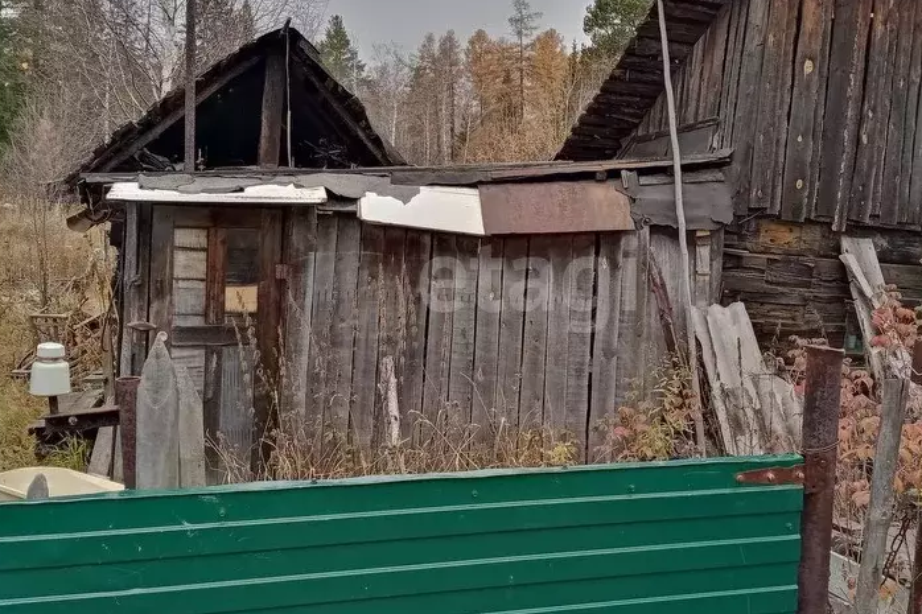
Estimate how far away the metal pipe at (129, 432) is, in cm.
247.3
